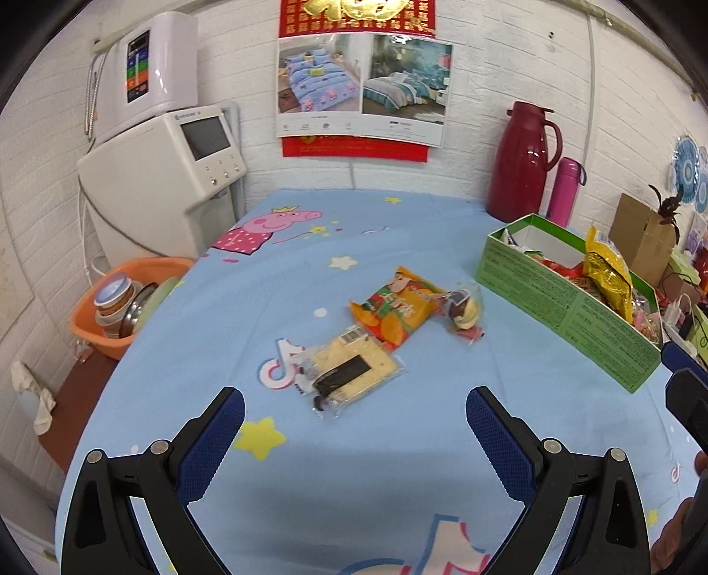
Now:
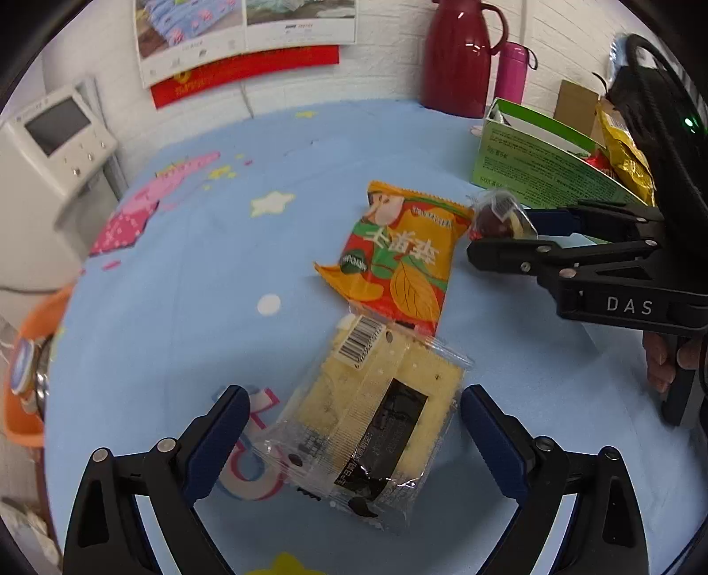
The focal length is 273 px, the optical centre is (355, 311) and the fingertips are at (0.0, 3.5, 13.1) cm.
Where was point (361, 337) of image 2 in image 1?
[354, 335]
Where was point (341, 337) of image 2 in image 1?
[345, 332]
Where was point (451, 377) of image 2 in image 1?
[389, 367]
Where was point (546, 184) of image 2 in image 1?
[524, 287]
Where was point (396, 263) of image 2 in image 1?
[389, 311]
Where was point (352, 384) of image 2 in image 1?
[339, 350]
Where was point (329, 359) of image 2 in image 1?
[336, 338]
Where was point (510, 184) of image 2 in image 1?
[499, 284]
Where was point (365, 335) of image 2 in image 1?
[356, 334]
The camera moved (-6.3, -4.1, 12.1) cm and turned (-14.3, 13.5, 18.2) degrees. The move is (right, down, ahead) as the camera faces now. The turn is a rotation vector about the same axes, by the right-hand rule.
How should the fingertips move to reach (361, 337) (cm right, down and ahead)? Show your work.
Same point in image 1: (354, 335)
Lens distortion: small
Without the rotation = (354, 335) rotated by (14.3, -13.5, -18.2) degrees = (286, 277)
Disparity in x = 286 - 361 = -75 px
Pixels from centre = 286 - 355 = -69 px
Depth = (focal length × move right - pixels from centre × move ahead) / disparity = (273 × (-6.3) - (-69) × 12.1) / (-75) = (-1719.9 - (-834.9)) / (-75) = -885 / (-75) = 11.8 cm
Right of the camera = (x - centre x) × depth / focal length = (361 - 355) × 11.8 / 273 = 0.3 cm
Down from the camera = (y - centre y) × depth / focal length = (337 - 311) × 11.8 / 273 = 1.1 cm
From the fingertips = (right, down, depth) - fingertips = (0.3, 1.1, 11.8) - (0.0, 3.5, 13.1) = (0.3, -2.4, -1.3) cm
Between the fingers? no
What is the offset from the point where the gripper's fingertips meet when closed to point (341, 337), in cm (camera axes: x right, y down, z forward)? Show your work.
Same point in image 1: (345, 332)
Lens distortion: small
Without the rotation = (345, 332) rotated by (14.3, -13.5, -18.2) degrees = (276, 277)
Disparity in x = 276 - 341 = -65 px
Pixels from centre = 276 - 355 = -79 px
Depth = (focal length × move right - pixels from centre × move ahead) / disparity = (273 × (-6.3) - (-79) × 12.1) / (-65) = (-1719.9 - (-955.9)) / (-65) = -764 / (-65) = 11.8 cm
Right of the camera = (x - centre x) × depth / focal length = (341 - 355) × 11.8 / 273 = -0.6 cm
Down from the camera = (y - centre y) × depth / focal length = (337 - 311) × 11.8 / 273 = 1.1 cm
From the fingertips = (right, down, depth) - fingertips = (-0.6, 1.1, 11.8) - (0.0, 3.5, 13.1) = (-0.6, -2.4, -1.3) cm
Between the fingers? no
